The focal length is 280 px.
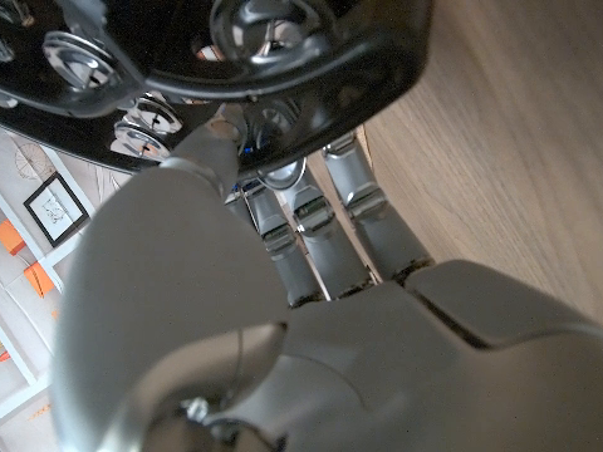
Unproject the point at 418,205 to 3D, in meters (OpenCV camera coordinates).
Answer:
(0.106, -0.017, 0.281)

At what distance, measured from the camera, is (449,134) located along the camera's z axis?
0.630 feet

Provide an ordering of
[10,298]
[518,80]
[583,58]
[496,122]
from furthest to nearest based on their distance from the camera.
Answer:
[10,298]
[496,122]
[518,80]
[583,58]

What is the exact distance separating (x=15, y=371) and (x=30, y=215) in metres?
0.306

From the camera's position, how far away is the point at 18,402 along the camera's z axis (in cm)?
49.7

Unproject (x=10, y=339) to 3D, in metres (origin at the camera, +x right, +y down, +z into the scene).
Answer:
(-0.608, 0.219, 0.492)

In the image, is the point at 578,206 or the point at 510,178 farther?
the point at 510,178

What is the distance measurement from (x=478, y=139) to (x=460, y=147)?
0.015 metres

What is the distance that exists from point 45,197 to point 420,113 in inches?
26.23

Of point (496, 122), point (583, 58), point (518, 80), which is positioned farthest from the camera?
point (496, 122)

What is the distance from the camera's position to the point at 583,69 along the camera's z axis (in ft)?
0.392

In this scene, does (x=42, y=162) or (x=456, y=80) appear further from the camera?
(x=42, y=162)

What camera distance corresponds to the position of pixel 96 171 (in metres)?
0.512

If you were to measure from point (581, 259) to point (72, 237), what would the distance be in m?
0.701

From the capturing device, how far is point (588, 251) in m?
0.167

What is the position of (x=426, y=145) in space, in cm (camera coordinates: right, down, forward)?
(8.6, -5.2, 21.6)

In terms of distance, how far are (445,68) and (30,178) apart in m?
0.704

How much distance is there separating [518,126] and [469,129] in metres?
0.027

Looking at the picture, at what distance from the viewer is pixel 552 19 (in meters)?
0.117

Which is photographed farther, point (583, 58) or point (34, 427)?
point (34, 427)

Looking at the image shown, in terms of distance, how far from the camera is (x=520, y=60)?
133 millimetres

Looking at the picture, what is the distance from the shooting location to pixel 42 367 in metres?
0.503

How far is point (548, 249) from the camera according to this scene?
0.617 ft
